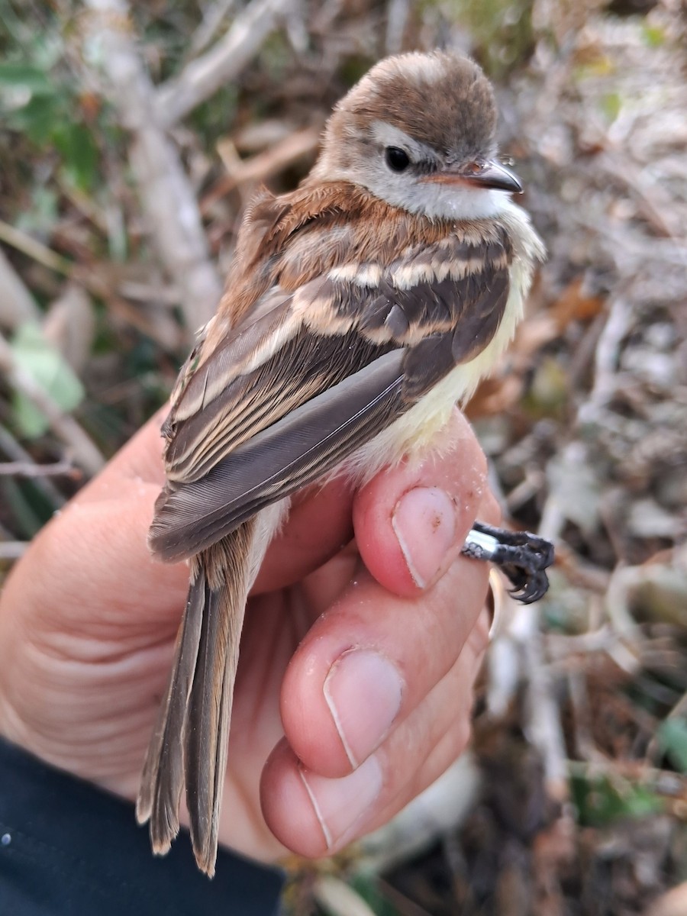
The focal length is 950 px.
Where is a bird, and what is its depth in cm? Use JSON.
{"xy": [329, 371], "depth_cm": 12.0}
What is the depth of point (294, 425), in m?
0.118
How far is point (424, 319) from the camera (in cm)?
12.4
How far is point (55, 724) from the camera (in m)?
0.156
